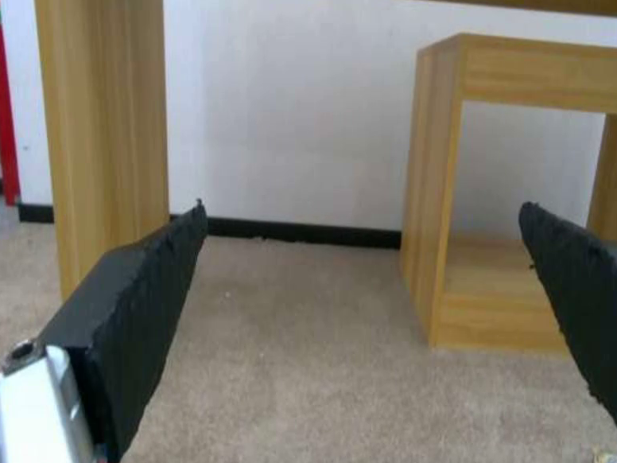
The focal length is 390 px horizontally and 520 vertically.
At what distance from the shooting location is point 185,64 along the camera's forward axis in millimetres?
1229

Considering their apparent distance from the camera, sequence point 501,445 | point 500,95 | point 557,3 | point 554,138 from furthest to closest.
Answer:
1. point 554,138
2. point 557,3
3. point 500,95
4. point 501,445

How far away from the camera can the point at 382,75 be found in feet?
3.943

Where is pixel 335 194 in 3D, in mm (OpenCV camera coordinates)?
(91, -92, 1278)

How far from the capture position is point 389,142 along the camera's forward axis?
1.240 meters

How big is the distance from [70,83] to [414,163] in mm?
763

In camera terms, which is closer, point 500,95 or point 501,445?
point 501,445

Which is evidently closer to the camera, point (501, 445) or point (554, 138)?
point (501, 445)

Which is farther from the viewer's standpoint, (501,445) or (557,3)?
(557,3)

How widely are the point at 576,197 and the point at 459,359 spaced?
2.597 feet

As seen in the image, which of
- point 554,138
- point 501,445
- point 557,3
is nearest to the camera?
point 501,445

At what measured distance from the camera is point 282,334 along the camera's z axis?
33.15 inches

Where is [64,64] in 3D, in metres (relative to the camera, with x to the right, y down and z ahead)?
(-0.370, -0.191, 0.607)

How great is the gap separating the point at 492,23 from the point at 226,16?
82.4cm

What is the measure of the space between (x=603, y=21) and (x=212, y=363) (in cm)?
134.5

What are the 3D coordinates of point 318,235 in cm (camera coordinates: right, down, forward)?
(3.7, 0.9, 129.7)

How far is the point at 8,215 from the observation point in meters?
1.400

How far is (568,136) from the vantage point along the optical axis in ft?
3.896

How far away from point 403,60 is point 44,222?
4.066ft

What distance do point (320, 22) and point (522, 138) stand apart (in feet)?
2.319

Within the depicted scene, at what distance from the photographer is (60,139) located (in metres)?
0.617

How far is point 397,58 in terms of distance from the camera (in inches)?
46.78

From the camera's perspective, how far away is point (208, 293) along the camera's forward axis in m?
0.981
